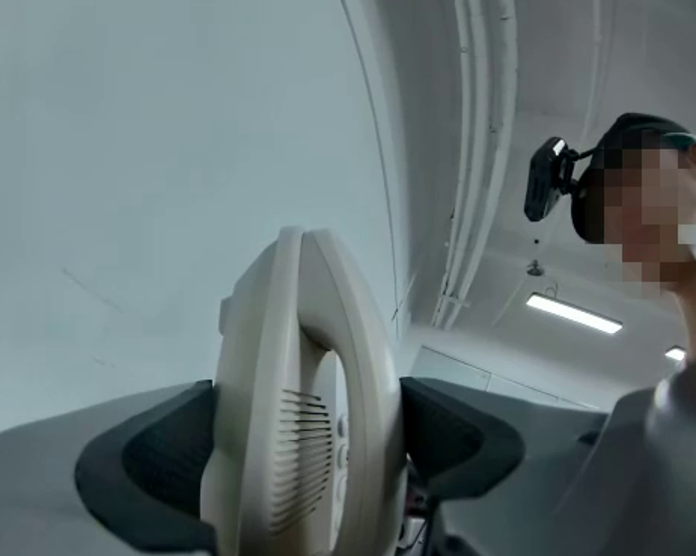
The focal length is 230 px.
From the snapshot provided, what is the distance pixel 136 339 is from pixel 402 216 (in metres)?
1.659

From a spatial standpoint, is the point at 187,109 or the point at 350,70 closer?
the point at 187,109

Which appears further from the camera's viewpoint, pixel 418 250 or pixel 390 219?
pixel 418 250

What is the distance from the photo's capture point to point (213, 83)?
1.032 feet

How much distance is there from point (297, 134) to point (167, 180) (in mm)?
389

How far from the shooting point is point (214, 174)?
0.394 metres

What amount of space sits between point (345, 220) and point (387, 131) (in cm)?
58.7

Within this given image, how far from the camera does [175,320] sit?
0.403 m

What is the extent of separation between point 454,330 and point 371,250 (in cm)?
284.2

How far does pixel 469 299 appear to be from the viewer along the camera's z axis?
12.035 feet

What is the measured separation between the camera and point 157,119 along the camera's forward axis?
25.7 cm

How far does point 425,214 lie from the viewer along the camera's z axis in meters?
2.331

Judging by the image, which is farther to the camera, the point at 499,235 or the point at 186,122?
the point at 499,235

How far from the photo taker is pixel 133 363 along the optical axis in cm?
33.0

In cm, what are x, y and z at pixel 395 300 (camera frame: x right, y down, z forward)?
(45.6, 21.7, 219.8)

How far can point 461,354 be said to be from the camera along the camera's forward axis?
127.58 inches

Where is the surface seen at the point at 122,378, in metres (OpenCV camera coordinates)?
(-0.451, 0.220, 0.312)

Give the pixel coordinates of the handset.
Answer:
(303, 439)
